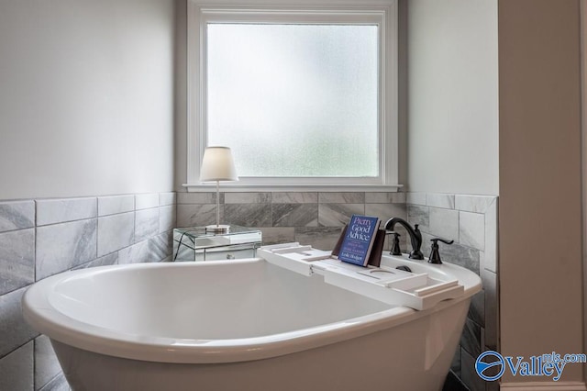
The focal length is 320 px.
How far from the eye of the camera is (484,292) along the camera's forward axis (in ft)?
4.42

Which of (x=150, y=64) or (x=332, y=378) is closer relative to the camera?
(x=332, y=378)

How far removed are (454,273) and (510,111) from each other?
0.68 m

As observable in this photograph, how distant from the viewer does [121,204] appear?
1.53 meters

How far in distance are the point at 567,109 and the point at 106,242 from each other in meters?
1.98

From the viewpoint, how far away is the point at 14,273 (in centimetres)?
92

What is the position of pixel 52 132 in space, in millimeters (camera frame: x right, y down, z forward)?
(-817, -213, 1103)

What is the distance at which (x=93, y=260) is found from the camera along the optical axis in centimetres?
131

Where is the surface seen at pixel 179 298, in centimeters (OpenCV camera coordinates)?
(-49, 44, 140)

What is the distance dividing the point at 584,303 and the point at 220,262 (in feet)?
4.90

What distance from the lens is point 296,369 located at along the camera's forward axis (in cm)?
72

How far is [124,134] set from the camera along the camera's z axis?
1.59 metres

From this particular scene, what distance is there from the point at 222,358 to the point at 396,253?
111 cm

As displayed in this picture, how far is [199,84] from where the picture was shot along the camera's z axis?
91.6 inches

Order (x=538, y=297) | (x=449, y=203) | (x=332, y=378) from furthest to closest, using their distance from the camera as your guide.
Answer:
(x=449, y=203) → (x=538, y=297) → (x=332, y=378)

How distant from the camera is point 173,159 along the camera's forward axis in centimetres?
229

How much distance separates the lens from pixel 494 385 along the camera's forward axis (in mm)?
1277

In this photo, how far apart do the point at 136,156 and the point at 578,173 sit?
2.01 metres

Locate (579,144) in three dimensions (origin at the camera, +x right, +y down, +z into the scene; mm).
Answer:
(1139, -203, 1295)

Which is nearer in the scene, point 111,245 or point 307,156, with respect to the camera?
point 111,245

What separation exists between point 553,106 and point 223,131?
1895 millimetres

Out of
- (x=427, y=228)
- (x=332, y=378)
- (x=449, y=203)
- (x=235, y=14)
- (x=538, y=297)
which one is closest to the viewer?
(x=332, y=378)

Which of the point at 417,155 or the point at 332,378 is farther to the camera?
the point at 417,155
